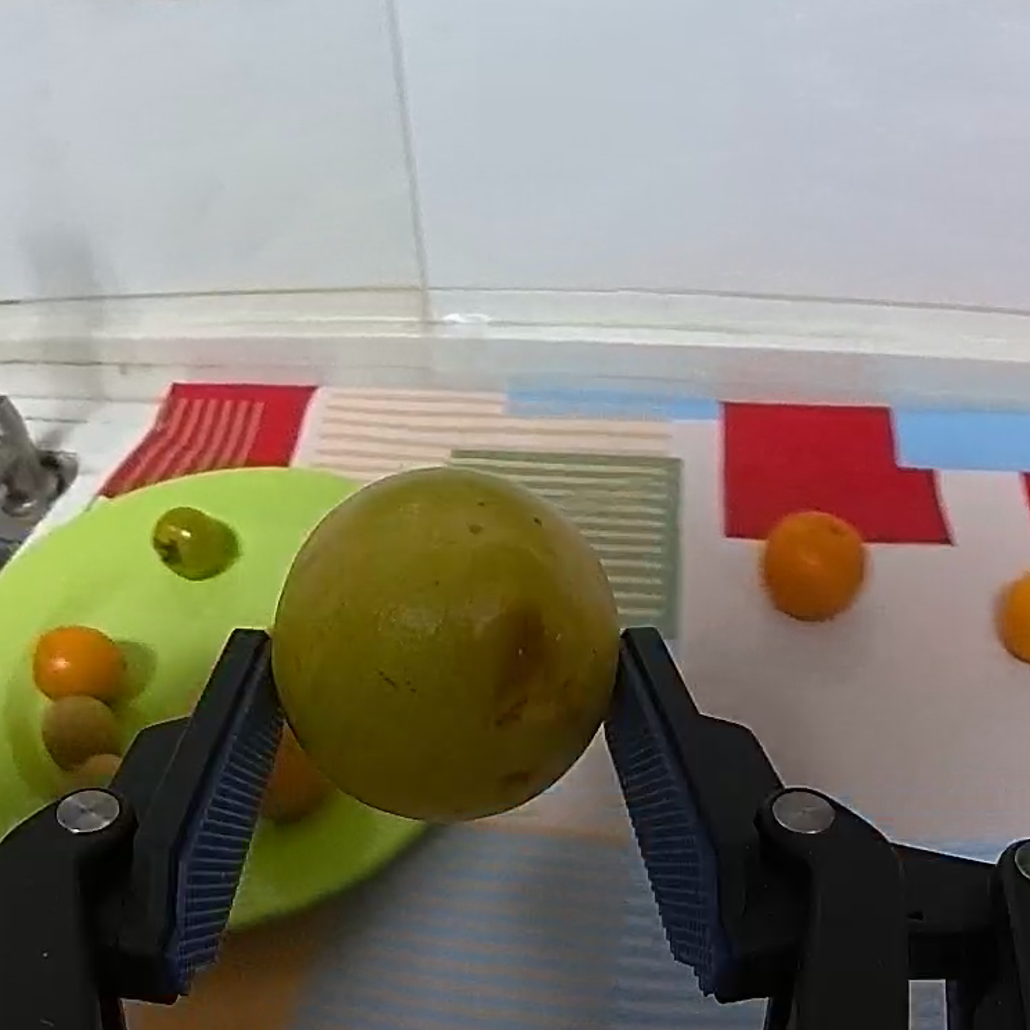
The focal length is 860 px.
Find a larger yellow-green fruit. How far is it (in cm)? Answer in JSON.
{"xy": [442, 637], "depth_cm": 9.0}
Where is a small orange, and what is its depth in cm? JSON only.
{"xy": [811, 555], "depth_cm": 28.6}
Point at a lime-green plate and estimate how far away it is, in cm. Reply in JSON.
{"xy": [96, 575], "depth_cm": 34.1}
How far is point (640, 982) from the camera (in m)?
0.194
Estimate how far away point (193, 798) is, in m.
0.074
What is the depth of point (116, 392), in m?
0.486
